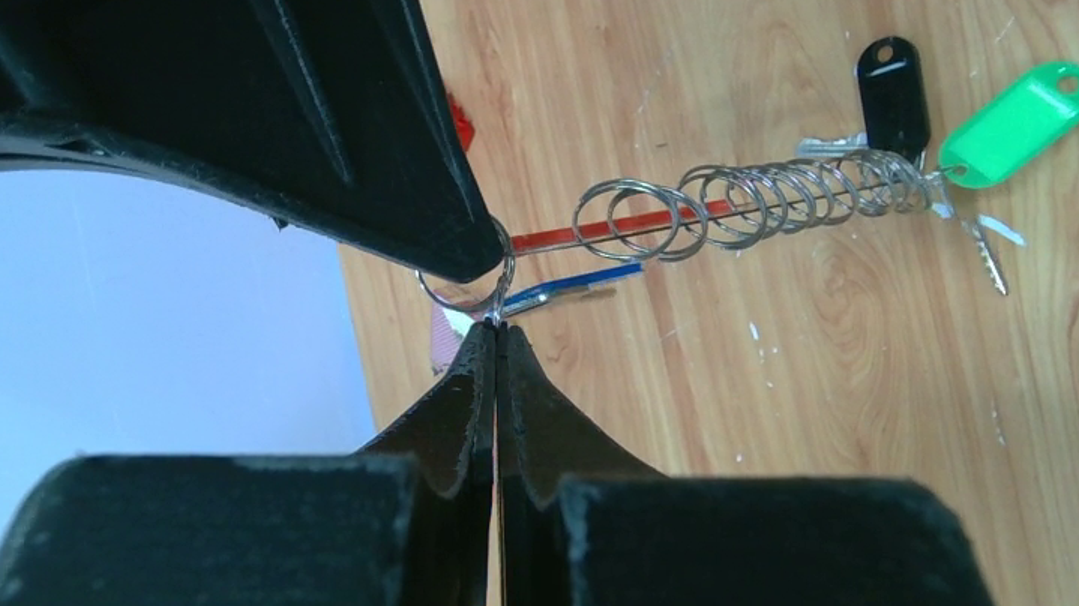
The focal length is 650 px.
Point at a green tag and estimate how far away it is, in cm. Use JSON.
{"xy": [1046, 102], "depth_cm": 20.4}
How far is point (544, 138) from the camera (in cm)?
41.4
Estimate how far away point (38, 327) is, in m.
0.560
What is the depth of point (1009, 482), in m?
0.239
